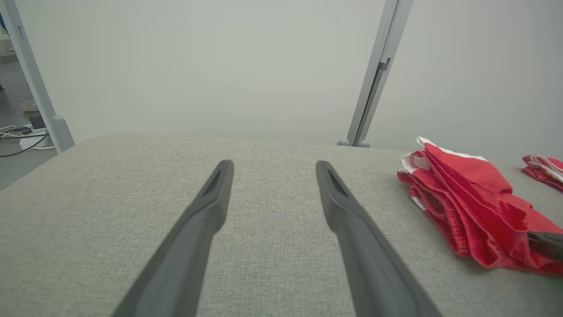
From the lens, the garment at 466,193 is about 223 millimeters away.
From the camera's viewpoint, the closer of the surface at 219,198 and the surface at 511,126 is the surface at 219,198.
In the real scene, the surface at 255,81 and the garment at 466,193 are separated by 556 millimeters, point to point.
The camera sees the surface at 468,109 at a depth of 678 millimeters.
From where the picture was taken, the surface at 165,119 is about 704 millimeters away.
The surface at 255,81 appears at a camera distance of 638 millimeters.
The surface at 210,289 has a depth from the camera of 172 millimeters.
The surface at 425,100 lies at roughly 666 millimeters from the camera.
